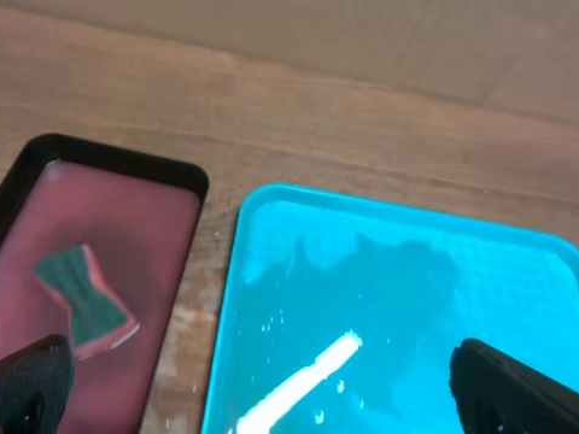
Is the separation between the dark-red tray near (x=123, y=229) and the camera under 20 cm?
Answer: No
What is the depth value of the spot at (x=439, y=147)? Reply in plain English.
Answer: Looking through the camera, the spot at (x=439, y=147) is about 53.9 cm away.
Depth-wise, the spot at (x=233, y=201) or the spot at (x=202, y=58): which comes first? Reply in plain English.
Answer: Between the spot at (x=233, y=201) and the spot at (x=202, y=58), the one more in the foreground is the spot at (x=233, y=201).
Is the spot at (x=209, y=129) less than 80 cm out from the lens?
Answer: Yes
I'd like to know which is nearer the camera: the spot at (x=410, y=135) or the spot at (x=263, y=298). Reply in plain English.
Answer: Looking at the spot at (x=410, y=135) and the spot at (x=263, y=298), what sits nearer the lens is the spot at (x=263, y=298).
